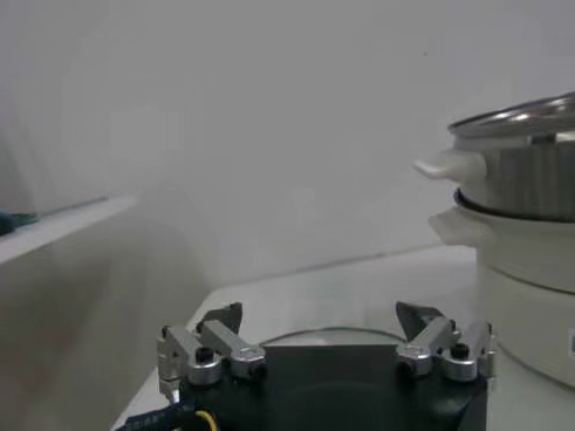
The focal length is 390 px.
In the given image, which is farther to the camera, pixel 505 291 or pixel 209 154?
pixel 209 154

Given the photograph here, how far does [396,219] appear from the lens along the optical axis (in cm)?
67.1

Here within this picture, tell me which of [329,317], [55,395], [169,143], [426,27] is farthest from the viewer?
[55,395]

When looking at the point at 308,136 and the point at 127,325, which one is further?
the point at 127,325

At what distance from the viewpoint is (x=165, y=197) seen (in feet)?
2.337

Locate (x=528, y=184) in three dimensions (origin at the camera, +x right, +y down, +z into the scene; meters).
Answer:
(0.169, -0.022, 0.265)

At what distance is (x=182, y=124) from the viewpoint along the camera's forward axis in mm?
681

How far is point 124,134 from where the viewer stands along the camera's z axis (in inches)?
27.41

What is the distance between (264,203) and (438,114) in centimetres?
32.9

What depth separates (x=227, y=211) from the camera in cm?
70.4

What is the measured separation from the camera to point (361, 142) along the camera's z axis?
652 millimetres

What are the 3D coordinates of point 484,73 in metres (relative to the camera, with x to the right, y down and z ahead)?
(0.313, -0.226, 0.607)

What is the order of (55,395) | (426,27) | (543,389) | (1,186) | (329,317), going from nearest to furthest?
(543,389), (329,317), (426,27), (1,186), (55,395)

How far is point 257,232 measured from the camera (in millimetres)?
706

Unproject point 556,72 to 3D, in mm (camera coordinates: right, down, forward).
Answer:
(422, -224, 593)

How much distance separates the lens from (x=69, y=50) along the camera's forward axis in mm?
677

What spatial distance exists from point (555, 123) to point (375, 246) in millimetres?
462

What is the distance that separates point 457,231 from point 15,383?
97.0 cm

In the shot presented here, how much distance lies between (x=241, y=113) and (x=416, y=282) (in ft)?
1.296

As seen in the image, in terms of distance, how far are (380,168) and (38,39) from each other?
63.2cm

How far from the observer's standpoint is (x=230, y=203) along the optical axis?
0.701m

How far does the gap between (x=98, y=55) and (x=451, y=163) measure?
2.059 ft

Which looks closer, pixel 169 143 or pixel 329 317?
pixel 329 317
